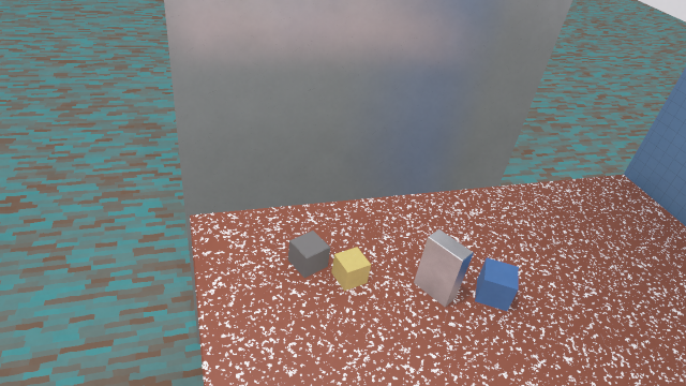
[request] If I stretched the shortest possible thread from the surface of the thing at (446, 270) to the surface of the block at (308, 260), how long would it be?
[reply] 11.5cm
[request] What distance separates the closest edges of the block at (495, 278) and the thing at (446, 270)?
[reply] 2.5cm
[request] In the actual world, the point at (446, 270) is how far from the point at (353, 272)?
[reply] 11.3cm
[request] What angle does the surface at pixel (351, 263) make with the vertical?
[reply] 90 deg
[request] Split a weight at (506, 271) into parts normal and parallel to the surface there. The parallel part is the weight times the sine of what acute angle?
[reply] 0 deg
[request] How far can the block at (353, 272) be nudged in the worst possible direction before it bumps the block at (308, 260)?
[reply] 1.1cm
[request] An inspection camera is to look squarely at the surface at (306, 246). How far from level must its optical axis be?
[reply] 89 deg
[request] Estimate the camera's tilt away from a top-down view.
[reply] 52 deg
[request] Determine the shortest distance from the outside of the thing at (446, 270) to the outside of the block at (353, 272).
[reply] 6.2cm
